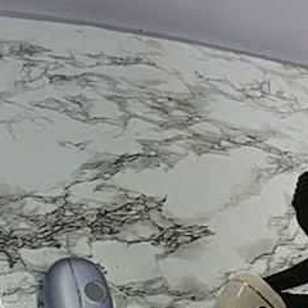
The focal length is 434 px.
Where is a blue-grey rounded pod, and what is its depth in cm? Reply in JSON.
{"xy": [75, 300], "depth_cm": 27.8}
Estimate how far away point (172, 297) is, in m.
0.342
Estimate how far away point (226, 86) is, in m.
0.596
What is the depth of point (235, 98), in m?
0.586
